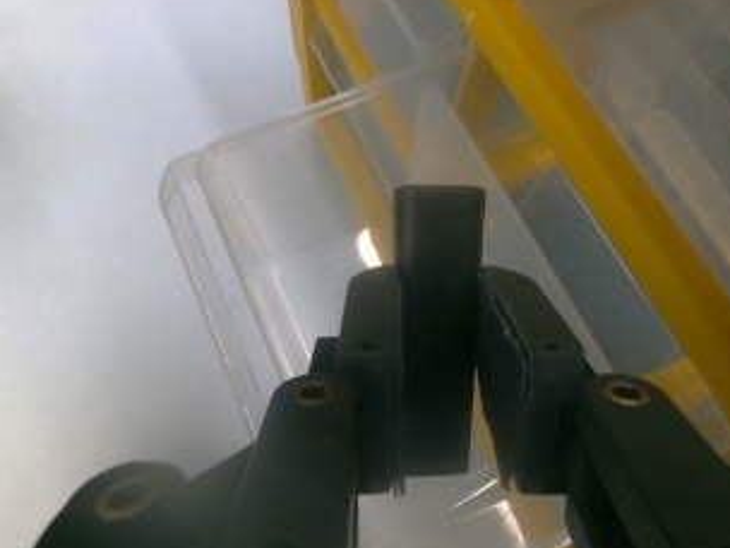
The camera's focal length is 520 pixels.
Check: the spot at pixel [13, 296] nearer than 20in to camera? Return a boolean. true
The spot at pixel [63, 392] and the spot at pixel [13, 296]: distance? I'd say 2.8in.
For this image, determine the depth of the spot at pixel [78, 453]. The depth is 11.6in.
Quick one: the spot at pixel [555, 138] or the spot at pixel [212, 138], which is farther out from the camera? That's the spot at pixel [212, 138].
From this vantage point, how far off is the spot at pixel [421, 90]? The camera is 6.0in from the spot at pixel [421, 90].
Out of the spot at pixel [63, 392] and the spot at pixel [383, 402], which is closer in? The spot at pixel [383, 402] is in front.
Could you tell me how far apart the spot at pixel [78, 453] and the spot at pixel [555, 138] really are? Roughly 11.7in in a straight line.
